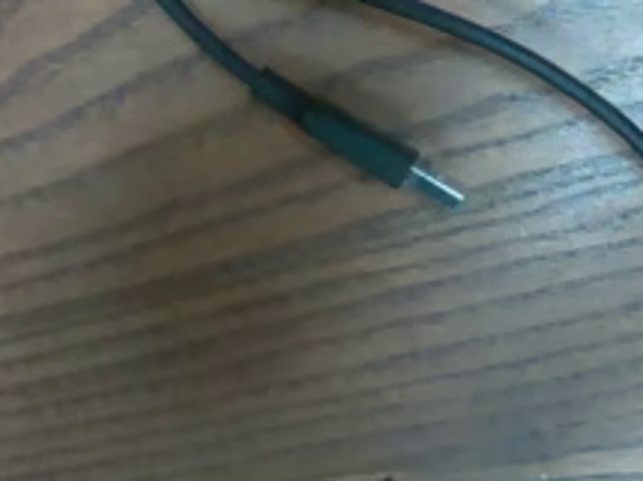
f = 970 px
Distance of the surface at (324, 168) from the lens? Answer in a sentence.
The camera is separated from the surface at (324, 168) by 222 millimeters.
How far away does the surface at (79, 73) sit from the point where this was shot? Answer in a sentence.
From where the picture was taken, the surface at (79, 73) is about 227 millimeters away.
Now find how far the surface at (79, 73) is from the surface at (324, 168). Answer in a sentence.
distance from the surface at (324, 168) to the surface at (79, 73) is roughly 55 millimeters
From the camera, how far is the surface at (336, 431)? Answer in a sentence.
The depth at the surface at (336, 431) is 231 millimeters.
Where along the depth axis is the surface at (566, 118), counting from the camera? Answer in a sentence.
In this image, the depth of the surface at (566, 118) is roughly 212 millimeters.
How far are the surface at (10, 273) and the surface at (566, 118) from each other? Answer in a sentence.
A straight line from the surface at (10, 273) to the surface at (566, 118) would be 128 millimeters long.
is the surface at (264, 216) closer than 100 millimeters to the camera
No
